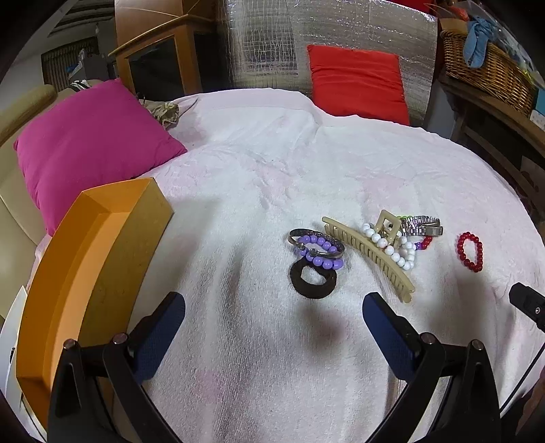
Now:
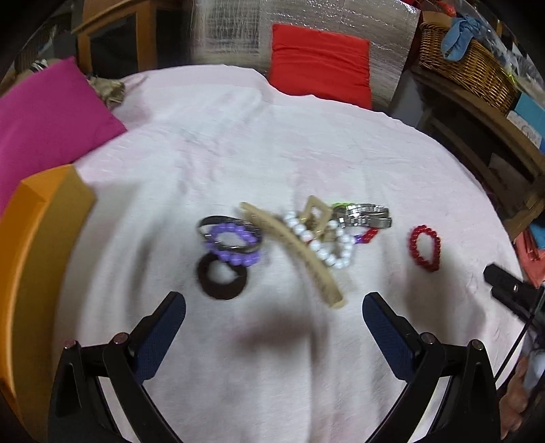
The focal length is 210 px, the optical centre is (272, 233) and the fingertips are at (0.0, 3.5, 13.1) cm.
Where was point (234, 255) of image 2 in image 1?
[325, 260]
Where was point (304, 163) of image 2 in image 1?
[366, 181]
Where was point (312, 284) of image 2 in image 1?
[388, 283]
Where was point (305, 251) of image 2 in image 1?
[382, 256]
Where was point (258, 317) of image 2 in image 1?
[346, 312]
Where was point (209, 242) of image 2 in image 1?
[303, 250]
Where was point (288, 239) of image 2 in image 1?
[367, 246]
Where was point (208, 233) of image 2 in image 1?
[301, 243]
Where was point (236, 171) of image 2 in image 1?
[309, 189]
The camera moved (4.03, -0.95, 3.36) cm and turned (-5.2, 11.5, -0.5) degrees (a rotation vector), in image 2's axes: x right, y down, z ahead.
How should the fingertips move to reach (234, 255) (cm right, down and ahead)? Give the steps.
In image 1: (325, 260)
Lens distortion: small
Without the rotation = (325, 260) rotated by (5.2, -11.5, 0.5) degrees = (281, 240)
Shift in x = 281 − 234 = 47 px
Pixels from centre = 281 − 272 = 9 px
Depth = (focal length × move right − pixels from centre × move ahead) ÷ shift = (210 × 4.03 − 9 × 3.36) ÷ 47 = (846.3 − 30.24) ÷ 47 = 816.06 ÷ 47 = 17.4 cm
Right of the camera = (x − centre x) × depth ÷ focal length = (234 − 272) × 17.4 ÷ 210 = -3.1 cm
Down from the camera = (y − centre y) × depth ÷ focal length = (255 − 233) × 17.4 ÷ 210 = 1.8 cm
Offset = (right, down, depth) − fingertips = (-3.1, 1.8, 17.4) − (0.0, 3.5, 13.1) = (-3.1, -1.7, 4.3) cm
Is that point where the fingertips would close? no
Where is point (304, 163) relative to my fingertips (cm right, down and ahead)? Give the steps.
In image 1: (366, 181)
Lens distortion: too large to triangulate
Depth ≈ 26.5 cm
Right of the camera ≈ 4.2 cm
Down from the camera ≈ -9.3 cm
Offset = (right, down, depth) − fingertips = (4.2, -9.3, 26.5) − (0.0, 3.5, 13.1) = (4.2, -12.8, 13.4) cm
Is that point where the fingertips would close? no
